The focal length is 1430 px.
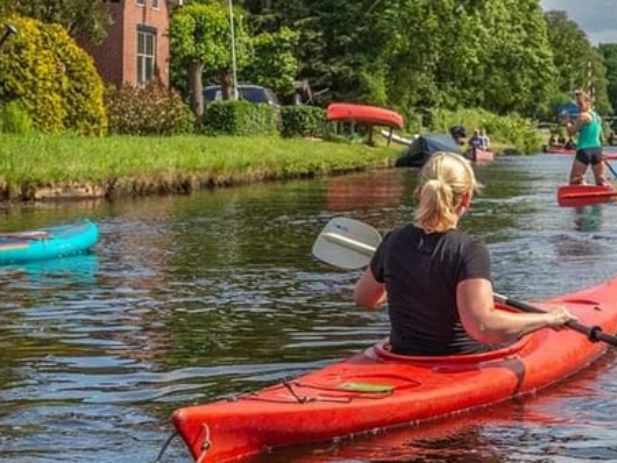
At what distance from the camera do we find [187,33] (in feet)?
153

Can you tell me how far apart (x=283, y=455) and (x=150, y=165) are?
20.0 meters

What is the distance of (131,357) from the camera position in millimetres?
9377

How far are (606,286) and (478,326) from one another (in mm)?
3133

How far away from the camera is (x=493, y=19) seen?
70.6m

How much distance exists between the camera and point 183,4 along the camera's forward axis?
164 ft

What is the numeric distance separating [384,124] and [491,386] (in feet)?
146

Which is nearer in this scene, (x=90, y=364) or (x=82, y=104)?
(x=90, y=364)

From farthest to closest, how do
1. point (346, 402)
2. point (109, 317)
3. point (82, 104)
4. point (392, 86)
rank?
1. point (392, 86)
2. point (82, 104)
3. point (109, 317)
4. point (346, 402)

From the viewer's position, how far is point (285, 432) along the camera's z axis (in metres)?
6.48

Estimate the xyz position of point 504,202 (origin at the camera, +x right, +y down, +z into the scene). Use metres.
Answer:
(3.41, -0.50, 24.73)

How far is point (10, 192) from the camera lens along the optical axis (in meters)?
23.3

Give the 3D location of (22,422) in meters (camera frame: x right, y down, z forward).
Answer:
(-1.42, 0.95, 7.38)

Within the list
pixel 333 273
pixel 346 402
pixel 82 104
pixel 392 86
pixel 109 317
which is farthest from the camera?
pixel 392 86

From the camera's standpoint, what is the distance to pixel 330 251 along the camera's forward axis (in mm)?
8285

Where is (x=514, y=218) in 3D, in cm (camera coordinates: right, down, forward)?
(299, -18, 2064)

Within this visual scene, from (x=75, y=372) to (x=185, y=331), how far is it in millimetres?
1681

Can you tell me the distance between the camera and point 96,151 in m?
26.1

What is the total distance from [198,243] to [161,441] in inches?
397

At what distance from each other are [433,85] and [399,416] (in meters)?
56.6

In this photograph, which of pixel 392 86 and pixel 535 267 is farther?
pixel 392 86

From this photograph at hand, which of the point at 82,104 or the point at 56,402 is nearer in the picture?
the point at 56,402

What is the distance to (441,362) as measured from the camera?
7.28 metres
